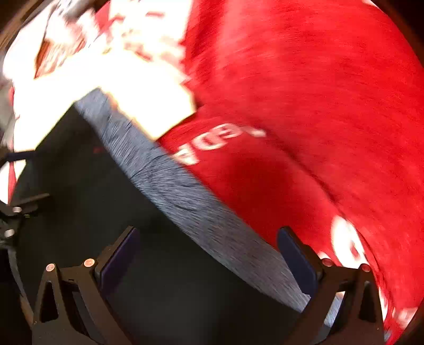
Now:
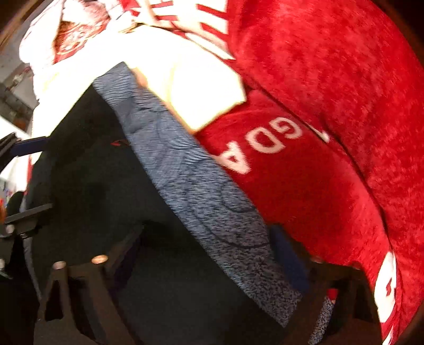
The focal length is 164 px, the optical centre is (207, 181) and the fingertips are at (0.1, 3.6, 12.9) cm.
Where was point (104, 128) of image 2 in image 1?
[86, 138]
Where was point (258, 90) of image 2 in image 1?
[206, 105]
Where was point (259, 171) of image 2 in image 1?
[206, 163]
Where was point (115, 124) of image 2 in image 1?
[94, 135]
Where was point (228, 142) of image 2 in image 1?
[180, 144]
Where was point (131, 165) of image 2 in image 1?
[111, 168]
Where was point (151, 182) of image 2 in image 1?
[130, 181]
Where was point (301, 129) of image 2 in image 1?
[238, 131]
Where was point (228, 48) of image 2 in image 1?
[183, 71]
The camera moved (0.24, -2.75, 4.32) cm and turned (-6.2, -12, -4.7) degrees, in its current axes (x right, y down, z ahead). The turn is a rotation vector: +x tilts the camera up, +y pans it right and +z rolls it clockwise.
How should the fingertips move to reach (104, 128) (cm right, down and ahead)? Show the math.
In image 1: (86, 138)
Lens distortion: too large to triangulate
Estimated depth ≈ 15.3 cm
Right of the camera ≈ -11.8 cm
Down from the camera ≈ -6.1 cm
Offset = (right, down, depth) − fingertips = (-11.8, -6.1, 15.3) − (0.1, 3.6, 12.9) = (-11.9, -9.7, 2.4) cm
Between the fingers? no
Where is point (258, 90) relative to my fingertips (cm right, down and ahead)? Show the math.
In image 1: (206, 105)
Lens distortion: too large to triangulate
Estimated depth ≈ 15.1 cm
Right of the camera ≈ 5.5 cm
Down from the camera ≈ -9.7 cm
Offset = (right, down, depth) − fingertips = (5.5, -9.7, 15.1) − (0.1, 3.6, 12.9) = (5.4, -13.3, 2.2) cm
Between the fingers? no
